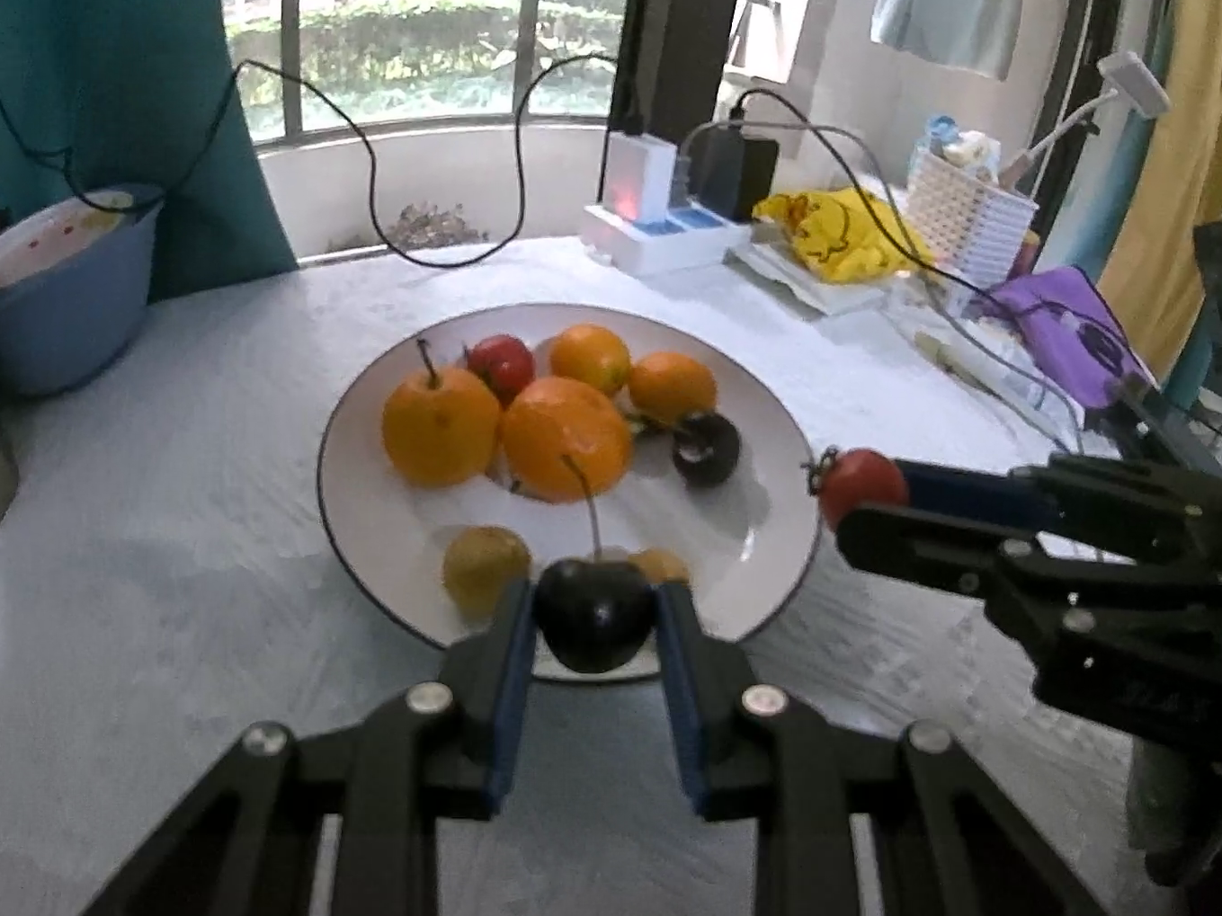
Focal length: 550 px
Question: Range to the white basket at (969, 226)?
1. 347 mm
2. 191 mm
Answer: 1. 347 mm

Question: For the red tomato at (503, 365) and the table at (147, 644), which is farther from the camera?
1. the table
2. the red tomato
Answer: 2. the red tomato

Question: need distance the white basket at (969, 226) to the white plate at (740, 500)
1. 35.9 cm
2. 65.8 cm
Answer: 1. 35.9 cm

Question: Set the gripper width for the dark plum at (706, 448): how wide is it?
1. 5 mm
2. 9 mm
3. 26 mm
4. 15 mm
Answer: 3. 26 mm

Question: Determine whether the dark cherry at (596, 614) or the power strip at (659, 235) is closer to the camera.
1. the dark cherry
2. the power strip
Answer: 1. the dark cherry

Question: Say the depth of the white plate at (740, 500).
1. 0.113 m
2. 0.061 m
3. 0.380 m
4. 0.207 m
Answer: 4. 0.207 m

